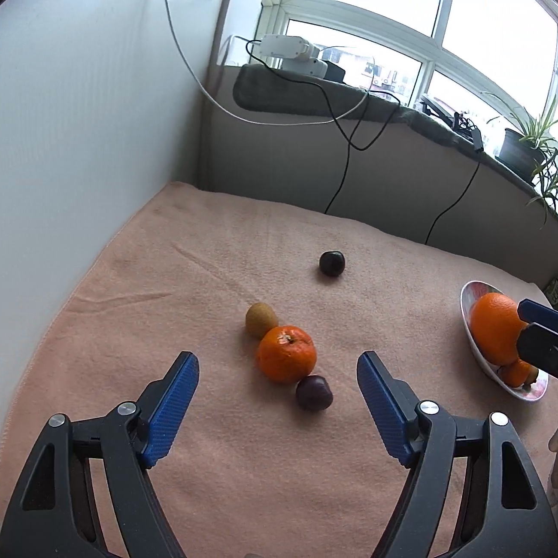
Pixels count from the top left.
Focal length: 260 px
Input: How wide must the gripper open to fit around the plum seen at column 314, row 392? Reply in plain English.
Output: The true width of the plum seen at column 314, row 392 is 2.3 cm.
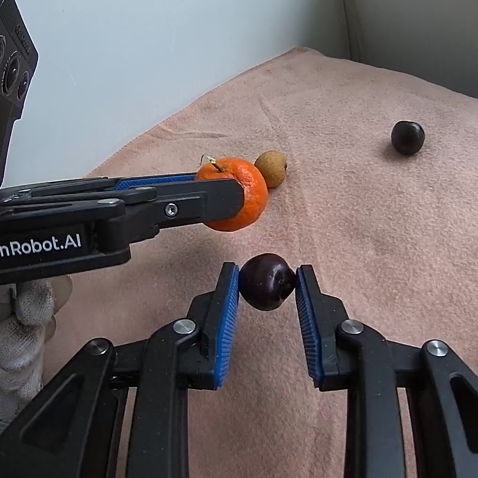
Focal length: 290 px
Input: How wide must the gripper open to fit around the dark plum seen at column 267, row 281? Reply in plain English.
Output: The true width of the dark plum seen at column 267, row 281 is 2.3 cm.
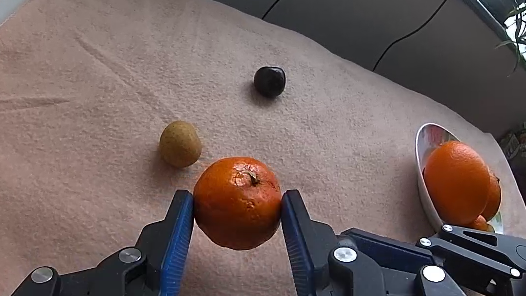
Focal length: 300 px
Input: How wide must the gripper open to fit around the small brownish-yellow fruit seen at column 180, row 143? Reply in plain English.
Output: The true width of the small brownish-yellow fruit seen at column 180, row 143 is 2.5 cm.
